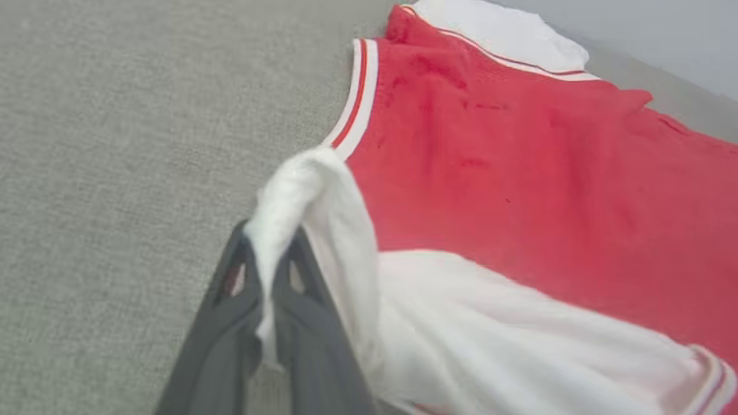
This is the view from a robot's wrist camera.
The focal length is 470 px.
Need depth of point x=409, y=211 from the camera. Report lengths in inches.

9.6

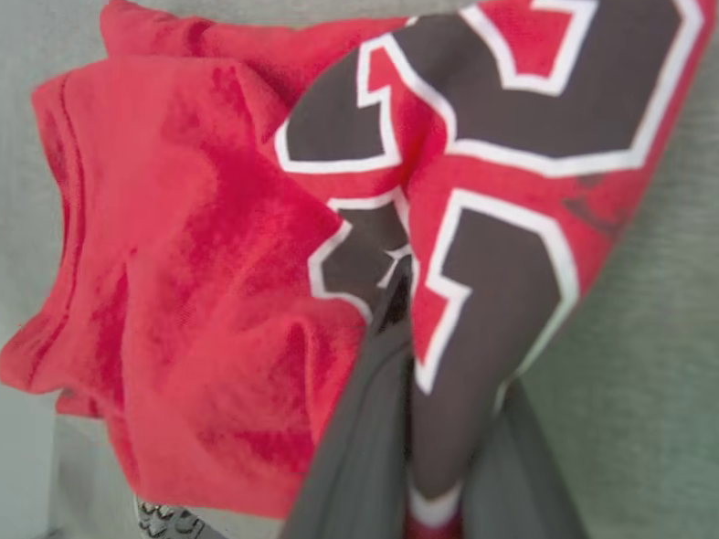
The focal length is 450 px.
Need depth of point x=713, y=67 from the camera. Report lengths in inches.

3.0

